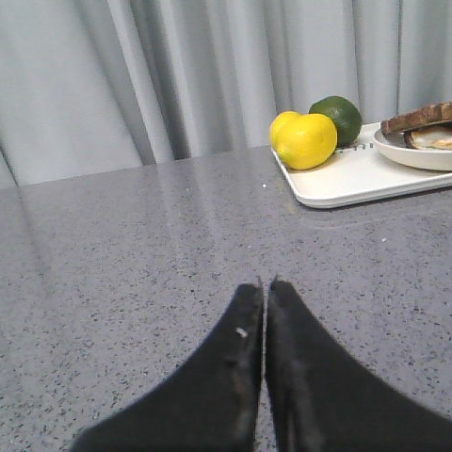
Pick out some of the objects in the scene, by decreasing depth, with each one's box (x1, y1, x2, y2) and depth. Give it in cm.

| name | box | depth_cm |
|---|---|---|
| yellow lemon | [269, 111, 301, 149] | 61.2 |
| yellow lemon | [274, 114, 337, 170] | 52.5 |

